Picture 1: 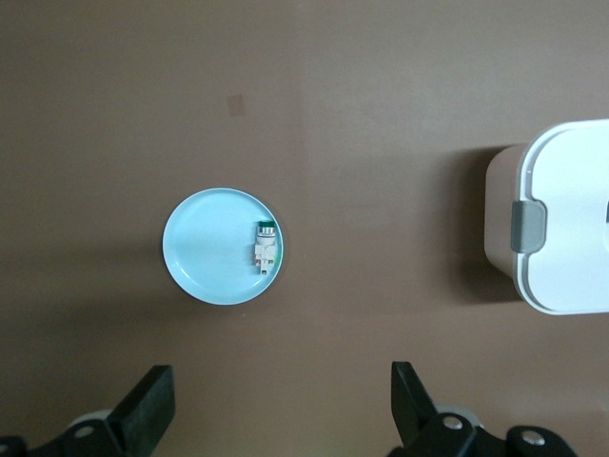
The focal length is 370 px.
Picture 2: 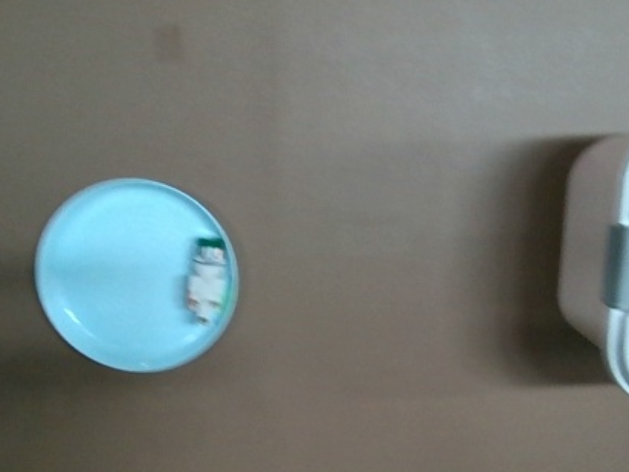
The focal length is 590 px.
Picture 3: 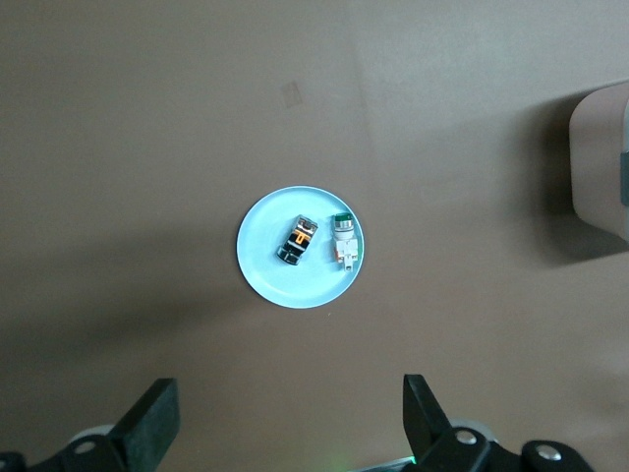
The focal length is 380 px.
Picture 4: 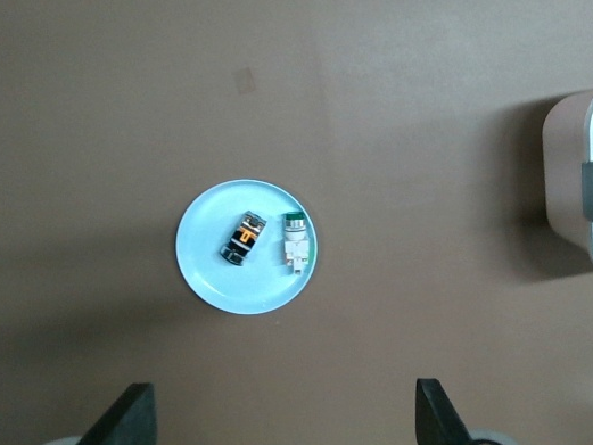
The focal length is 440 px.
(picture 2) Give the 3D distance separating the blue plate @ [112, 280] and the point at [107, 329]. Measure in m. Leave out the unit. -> 0.049
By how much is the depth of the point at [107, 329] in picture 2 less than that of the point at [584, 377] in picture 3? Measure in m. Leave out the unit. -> 0.085
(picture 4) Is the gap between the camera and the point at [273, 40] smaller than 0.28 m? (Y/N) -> N
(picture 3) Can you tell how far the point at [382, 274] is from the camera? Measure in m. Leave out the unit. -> 0.593
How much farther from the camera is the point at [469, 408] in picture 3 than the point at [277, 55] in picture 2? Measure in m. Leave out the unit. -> 0.105
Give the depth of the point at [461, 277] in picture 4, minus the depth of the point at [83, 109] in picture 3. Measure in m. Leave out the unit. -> 0.105
